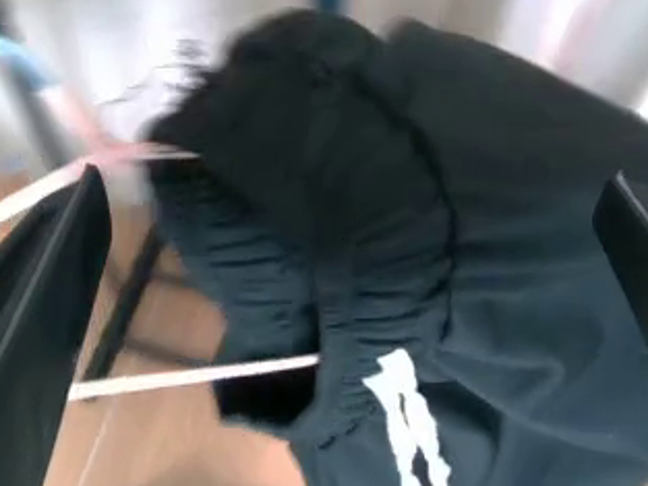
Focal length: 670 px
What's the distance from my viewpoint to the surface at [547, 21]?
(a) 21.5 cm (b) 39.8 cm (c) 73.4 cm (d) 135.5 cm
c
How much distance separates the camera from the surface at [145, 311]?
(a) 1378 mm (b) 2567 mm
a
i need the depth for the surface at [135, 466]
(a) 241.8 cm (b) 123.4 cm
b
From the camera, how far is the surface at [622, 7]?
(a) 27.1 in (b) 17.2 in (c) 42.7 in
a
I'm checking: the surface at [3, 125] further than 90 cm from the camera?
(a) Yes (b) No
a
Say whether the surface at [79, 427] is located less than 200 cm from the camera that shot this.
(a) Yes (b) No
a
